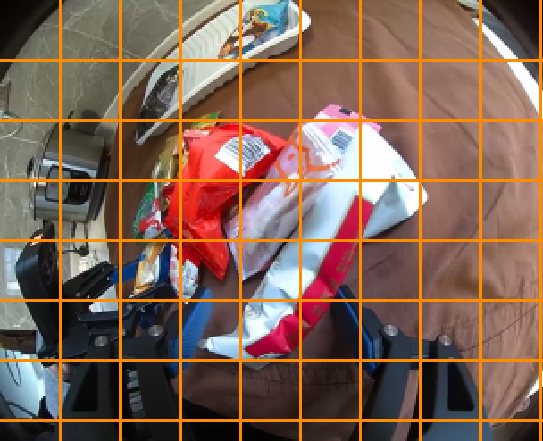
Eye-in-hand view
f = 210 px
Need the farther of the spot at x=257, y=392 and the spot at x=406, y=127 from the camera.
The spot at x=257, y=392.
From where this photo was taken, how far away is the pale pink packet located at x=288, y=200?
3.8 in.
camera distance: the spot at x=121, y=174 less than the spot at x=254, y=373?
No.
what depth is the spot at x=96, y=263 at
14.7 in.
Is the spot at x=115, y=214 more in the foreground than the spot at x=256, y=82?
No.
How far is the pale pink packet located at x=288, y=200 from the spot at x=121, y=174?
14.1 in.
